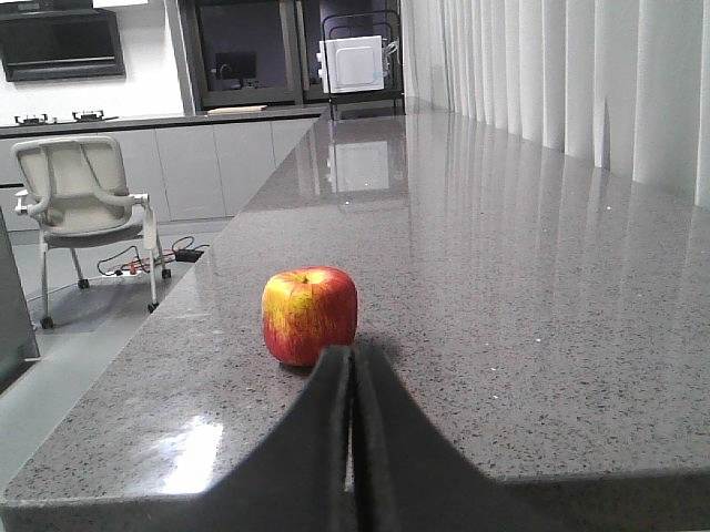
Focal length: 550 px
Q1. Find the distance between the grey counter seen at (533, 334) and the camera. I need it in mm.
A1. 401 mm

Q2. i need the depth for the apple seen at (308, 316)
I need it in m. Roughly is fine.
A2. 0.37 m

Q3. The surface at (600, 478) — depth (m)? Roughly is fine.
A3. 0.27 m

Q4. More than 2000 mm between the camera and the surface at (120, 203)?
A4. yes

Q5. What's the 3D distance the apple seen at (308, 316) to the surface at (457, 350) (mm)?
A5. 108 mm

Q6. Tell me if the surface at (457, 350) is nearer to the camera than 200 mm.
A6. no

